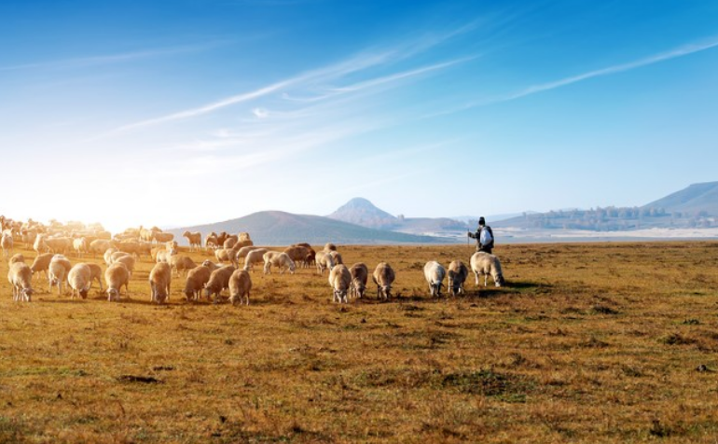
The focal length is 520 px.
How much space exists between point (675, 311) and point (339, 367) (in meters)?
19.7

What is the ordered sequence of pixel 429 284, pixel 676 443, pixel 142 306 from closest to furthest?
pixel 676 443
pixel 142 306
pixel 429 284

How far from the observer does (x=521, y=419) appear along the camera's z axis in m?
11.8

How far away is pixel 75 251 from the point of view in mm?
56219

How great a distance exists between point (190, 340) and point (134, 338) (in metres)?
2.23

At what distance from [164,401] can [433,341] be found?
406 inches

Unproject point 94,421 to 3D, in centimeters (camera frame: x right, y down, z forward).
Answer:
(-572, 431, 1131)

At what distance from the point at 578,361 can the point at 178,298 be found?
76.3 ft

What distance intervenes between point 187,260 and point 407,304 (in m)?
20.0

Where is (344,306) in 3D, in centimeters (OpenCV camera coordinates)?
(-78, 455, 2816)

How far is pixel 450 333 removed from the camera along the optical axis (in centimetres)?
2147

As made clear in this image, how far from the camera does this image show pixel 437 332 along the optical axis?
70.8 feet

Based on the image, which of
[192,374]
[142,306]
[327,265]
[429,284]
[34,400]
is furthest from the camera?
[327,265]

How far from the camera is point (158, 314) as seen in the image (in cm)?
2541

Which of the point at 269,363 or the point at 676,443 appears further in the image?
the point at 269,363

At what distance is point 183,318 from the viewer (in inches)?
963

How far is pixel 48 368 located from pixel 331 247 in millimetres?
43994

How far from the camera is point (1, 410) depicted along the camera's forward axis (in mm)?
11805

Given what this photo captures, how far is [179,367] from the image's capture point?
1593cm

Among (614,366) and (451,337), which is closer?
(614,366)

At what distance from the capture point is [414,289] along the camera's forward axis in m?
34.8

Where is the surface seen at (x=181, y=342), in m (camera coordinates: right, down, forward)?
(-6.60, 4.49, 19.42)

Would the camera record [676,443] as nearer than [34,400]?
Yes
